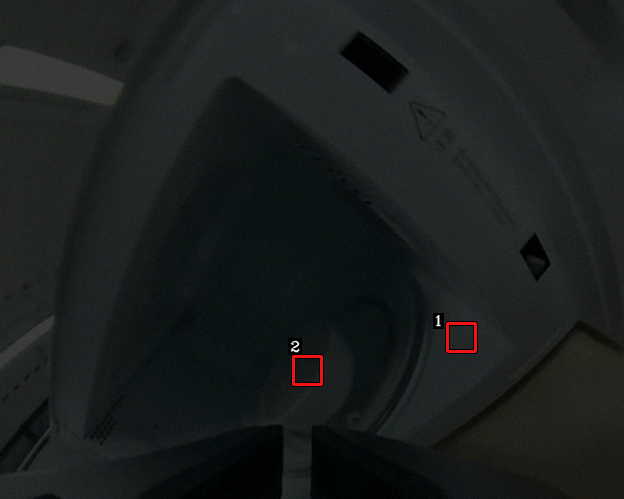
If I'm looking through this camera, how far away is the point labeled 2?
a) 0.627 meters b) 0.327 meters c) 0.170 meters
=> c
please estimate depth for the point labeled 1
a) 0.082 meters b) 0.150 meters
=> b
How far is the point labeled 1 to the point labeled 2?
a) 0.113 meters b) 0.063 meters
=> a
